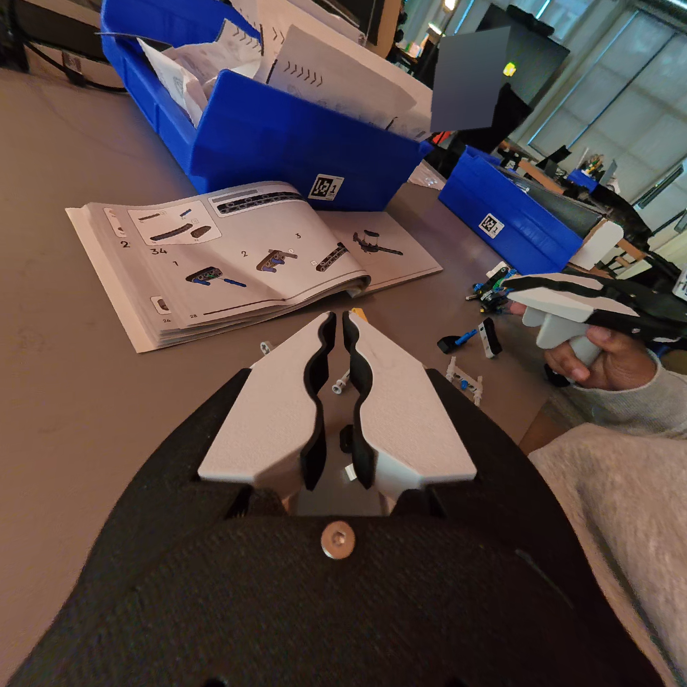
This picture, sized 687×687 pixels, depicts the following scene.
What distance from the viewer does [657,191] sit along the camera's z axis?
2285 mm

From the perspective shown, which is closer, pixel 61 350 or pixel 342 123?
pixel 61 350

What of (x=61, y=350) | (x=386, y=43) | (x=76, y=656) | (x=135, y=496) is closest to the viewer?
(x=76, y=656)

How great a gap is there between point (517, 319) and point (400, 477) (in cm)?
43.7

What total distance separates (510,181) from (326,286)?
0.493 metres

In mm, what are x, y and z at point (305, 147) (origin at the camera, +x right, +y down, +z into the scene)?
(-35, -181, 266)

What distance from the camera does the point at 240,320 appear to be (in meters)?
0.197

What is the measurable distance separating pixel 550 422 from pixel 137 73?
504 millimetres

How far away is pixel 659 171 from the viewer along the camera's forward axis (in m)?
4.613

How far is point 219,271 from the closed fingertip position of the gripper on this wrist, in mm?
114

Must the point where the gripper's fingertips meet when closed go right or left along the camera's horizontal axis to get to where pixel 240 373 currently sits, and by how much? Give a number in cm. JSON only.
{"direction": "left", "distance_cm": 3.4}

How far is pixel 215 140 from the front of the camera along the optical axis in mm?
218

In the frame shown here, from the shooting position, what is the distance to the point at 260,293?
8.30 inches

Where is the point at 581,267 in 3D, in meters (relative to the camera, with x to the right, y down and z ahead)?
(0.447, -0.143, 0.541)

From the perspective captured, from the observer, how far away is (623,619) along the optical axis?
6.11 inches

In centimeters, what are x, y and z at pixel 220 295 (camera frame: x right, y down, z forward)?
(-8.3, -3.3, 19.6)

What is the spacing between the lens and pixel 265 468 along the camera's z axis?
0.065 meters

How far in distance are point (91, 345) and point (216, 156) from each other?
17.1 centimetres

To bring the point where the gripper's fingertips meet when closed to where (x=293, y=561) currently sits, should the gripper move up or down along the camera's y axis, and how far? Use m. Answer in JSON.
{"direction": "down", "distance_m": 0.050}

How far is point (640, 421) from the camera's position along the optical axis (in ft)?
1.002

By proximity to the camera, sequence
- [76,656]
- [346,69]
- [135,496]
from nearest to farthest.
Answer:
[76,656]
[135,496]
[346,69]

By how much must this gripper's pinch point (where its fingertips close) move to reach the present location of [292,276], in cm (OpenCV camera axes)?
(-4.1, -3.9, 7.7)

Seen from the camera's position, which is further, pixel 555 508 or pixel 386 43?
pixel 386 43

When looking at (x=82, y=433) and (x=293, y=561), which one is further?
(x=82, y=433)

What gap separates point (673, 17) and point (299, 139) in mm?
7096

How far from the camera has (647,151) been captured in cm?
465.7

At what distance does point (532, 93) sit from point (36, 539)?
6.843m
